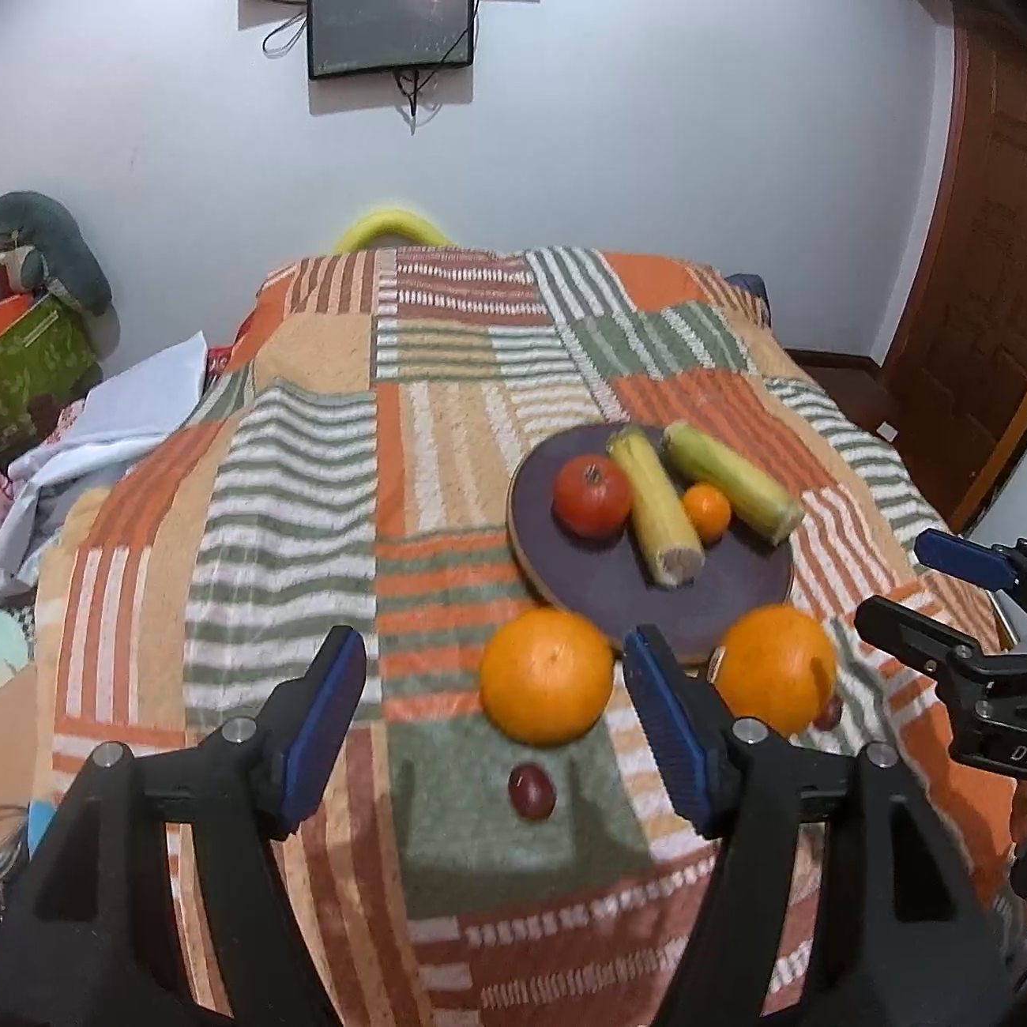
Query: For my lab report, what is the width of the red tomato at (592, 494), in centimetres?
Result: about 4.7 cm
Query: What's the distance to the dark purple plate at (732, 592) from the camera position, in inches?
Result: about 10.9 in
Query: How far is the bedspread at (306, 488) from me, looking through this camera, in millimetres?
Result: about 314 mm
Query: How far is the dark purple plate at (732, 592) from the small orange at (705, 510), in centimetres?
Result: about 5.5 cm
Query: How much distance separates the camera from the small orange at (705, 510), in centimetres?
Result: about 28.8 cm
